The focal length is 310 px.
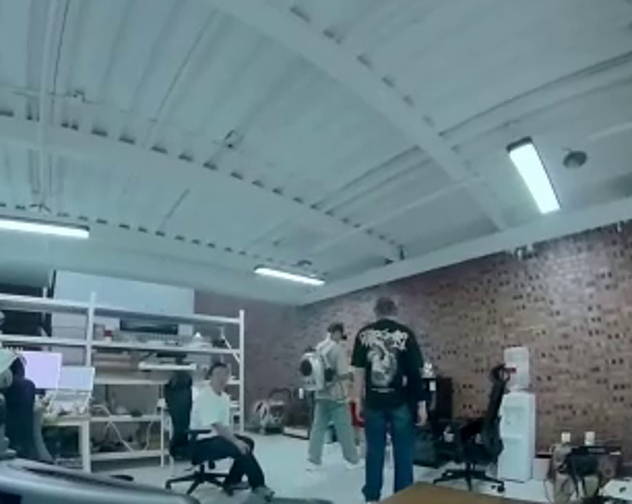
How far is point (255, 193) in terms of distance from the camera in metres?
3.13

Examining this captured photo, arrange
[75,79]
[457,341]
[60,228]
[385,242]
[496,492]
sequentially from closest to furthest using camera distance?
1. [75,79]
2. [496,492]
3. [60,228]
4. [457,341]
5. [385,242]

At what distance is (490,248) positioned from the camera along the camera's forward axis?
3.66 meters

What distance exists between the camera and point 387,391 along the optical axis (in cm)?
206.8

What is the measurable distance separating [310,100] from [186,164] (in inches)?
47.01

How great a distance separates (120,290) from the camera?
461.1 centimetres

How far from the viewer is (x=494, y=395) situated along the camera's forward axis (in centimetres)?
233.4

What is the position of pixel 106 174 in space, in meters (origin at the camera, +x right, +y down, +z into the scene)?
(-1.922, -0.840, 2.632)

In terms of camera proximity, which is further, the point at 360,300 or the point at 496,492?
the point at 360,300

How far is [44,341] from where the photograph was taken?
2497mm

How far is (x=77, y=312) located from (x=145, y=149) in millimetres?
2254

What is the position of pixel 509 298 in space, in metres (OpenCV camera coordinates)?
(2.196, 0.418, 3.333)

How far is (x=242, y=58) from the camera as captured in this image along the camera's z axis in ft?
6.11

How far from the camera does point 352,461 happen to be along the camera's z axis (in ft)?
9.77

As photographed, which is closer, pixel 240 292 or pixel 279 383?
pixel 240 292

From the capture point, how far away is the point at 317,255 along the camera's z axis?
15.559 ft

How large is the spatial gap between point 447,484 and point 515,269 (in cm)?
242.5

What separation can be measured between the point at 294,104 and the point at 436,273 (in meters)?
2.86

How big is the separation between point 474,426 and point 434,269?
220.4 cm

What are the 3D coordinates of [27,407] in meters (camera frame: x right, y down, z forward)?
(-1.704, 0.815, 1.203)

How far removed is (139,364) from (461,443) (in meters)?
3.48

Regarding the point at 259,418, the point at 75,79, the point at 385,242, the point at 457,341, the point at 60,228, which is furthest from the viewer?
the point at 259,418

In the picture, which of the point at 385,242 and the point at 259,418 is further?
the point at 259,418
